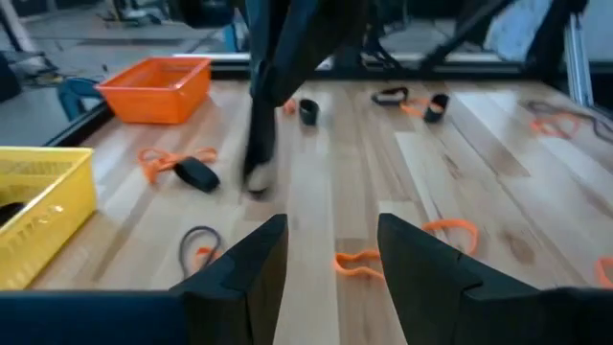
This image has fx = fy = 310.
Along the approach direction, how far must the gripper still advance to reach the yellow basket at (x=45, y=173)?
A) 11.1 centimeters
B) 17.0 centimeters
B
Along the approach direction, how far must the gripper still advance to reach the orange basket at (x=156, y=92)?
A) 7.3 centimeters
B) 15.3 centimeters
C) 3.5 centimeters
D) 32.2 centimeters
D
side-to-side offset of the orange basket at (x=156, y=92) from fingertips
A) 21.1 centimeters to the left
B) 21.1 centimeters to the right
A
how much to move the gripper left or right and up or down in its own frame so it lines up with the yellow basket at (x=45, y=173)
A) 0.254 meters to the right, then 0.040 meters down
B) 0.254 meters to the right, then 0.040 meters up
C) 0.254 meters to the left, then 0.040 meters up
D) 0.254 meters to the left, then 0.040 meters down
D
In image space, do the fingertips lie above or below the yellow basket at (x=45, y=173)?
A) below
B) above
A
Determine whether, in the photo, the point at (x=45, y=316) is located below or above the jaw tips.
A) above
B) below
B
